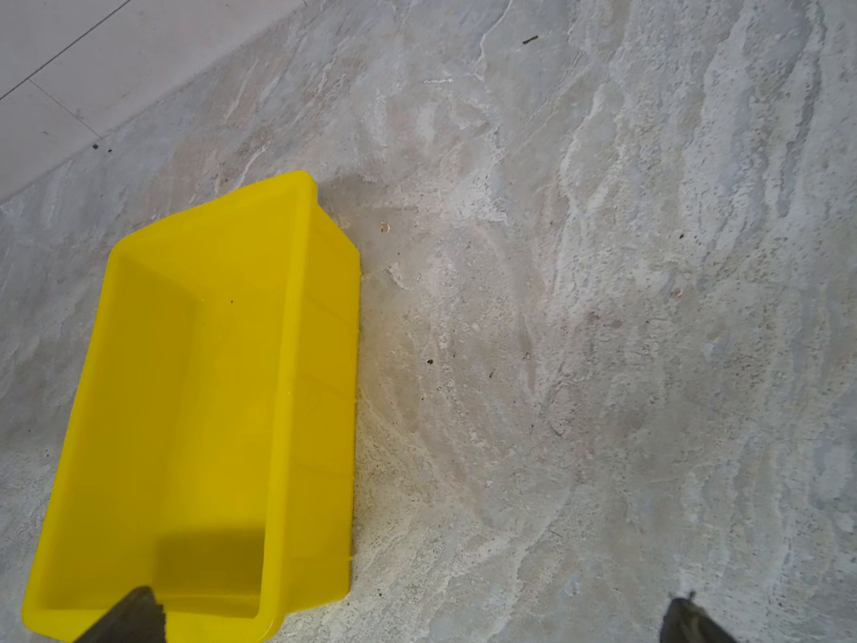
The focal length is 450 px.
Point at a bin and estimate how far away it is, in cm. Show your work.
Position in the image: (200, 503)
Edges: (74, 407), (354, 416)
Span in pixels = sqrt((354 - 74)**2 + (416 - 407)**2) = 280 px
True span ~ 18.3 cm
Depth = focal length * true span / span in pixels = 450 * 18.3 / 280 = 29.4 cm
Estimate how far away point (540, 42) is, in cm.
31.7
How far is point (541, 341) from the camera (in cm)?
25.2
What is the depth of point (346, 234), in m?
0.336
